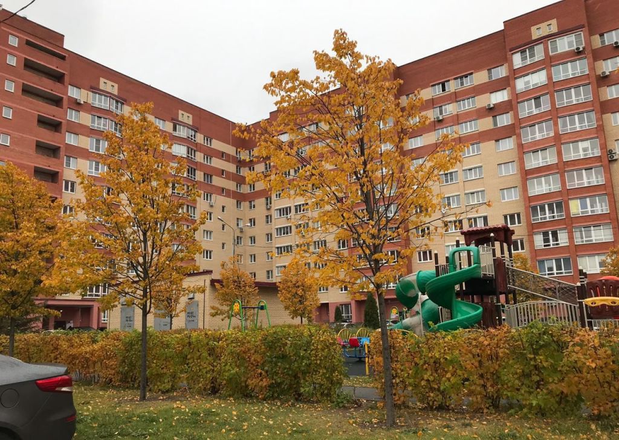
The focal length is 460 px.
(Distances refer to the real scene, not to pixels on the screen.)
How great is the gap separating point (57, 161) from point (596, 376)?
46.6 m

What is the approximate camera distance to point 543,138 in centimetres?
4031

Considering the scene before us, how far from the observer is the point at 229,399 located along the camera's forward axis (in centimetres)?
1012

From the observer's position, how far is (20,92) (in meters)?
41.9

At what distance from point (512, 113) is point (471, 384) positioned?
1613 inches

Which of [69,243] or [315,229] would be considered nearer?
[315,229]

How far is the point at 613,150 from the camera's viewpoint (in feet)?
124

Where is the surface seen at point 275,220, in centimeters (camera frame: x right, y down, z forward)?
(-444, 4, 5944)

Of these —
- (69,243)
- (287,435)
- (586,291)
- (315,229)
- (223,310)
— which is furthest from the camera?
(223,310)

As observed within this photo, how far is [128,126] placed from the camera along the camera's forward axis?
11.5m

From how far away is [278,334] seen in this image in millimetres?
9930

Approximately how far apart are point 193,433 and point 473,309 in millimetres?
12822

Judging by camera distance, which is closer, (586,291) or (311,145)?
(311,145)

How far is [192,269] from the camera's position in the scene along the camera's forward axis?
471 inches

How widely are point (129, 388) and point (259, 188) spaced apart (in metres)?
51.5

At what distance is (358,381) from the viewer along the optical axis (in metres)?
12.4

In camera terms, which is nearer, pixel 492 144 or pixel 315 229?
pixel 315 229

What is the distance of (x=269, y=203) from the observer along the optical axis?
201ft

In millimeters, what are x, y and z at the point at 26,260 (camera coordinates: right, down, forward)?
(-9072, 1310, 14672)

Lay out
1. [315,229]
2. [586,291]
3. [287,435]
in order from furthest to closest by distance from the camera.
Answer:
[586,291] > [315,229] > [287,435]

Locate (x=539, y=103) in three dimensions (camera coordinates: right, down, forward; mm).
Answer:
(20587, -10469, 40906)

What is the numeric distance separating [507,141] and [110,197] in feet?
134

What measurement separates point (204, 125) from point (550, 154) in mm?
41332
